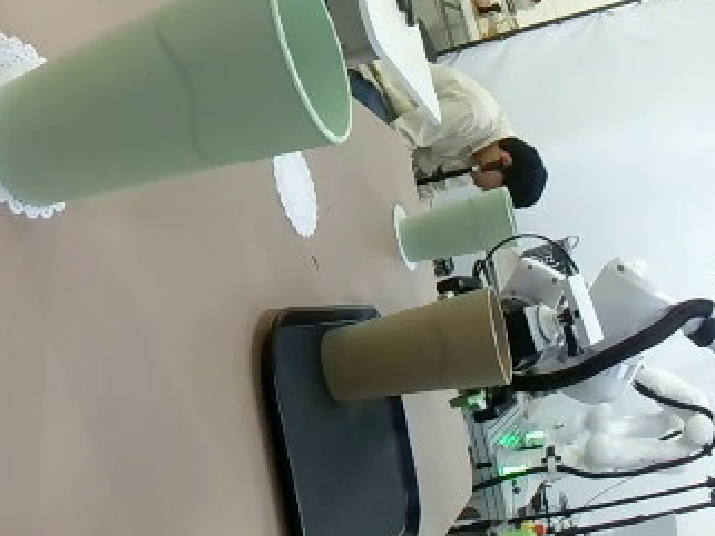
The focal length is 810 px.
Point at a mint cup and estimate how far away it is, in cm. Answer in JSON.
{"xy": [226, 76], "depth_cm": 30.7}
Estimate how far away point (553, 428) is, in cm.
276.1
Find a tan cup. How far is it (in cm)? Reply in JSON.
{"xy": [444, 343], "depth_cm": 66.0}
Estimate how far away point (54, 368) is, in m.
0.38
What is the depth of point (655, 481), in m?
2.63
